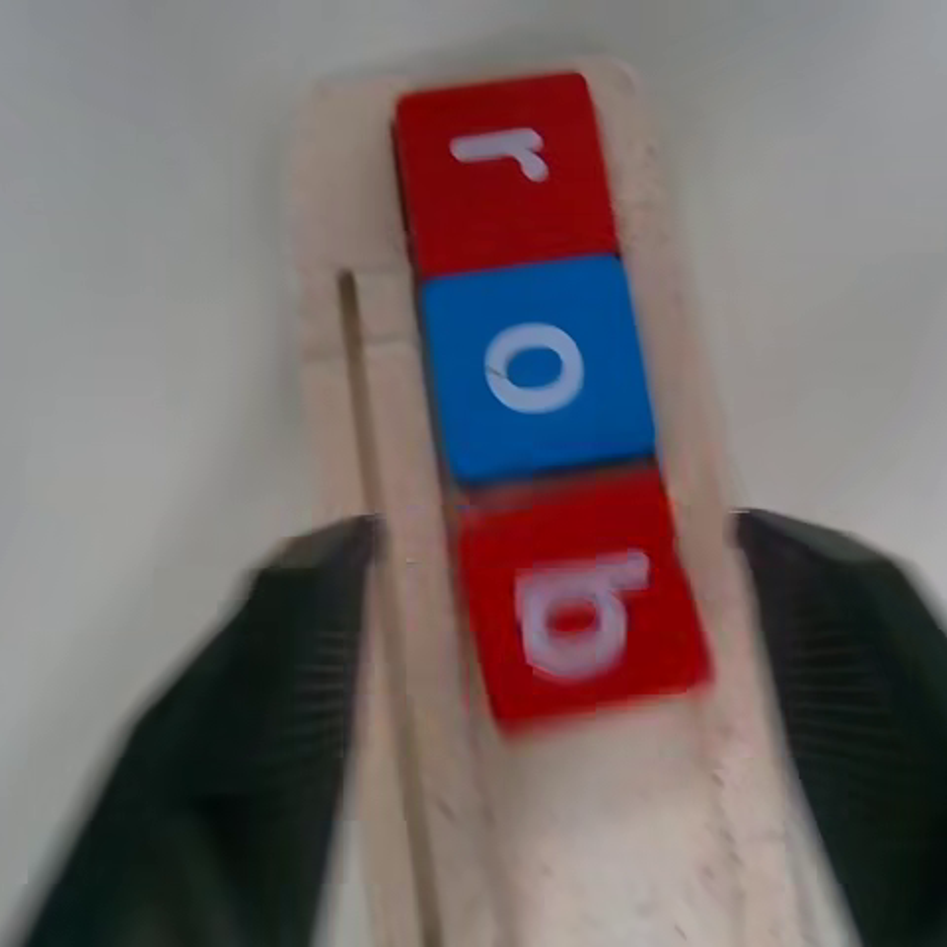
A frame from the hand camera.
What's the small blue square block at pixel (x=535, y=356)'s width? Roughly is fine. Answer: 3 centimeters.
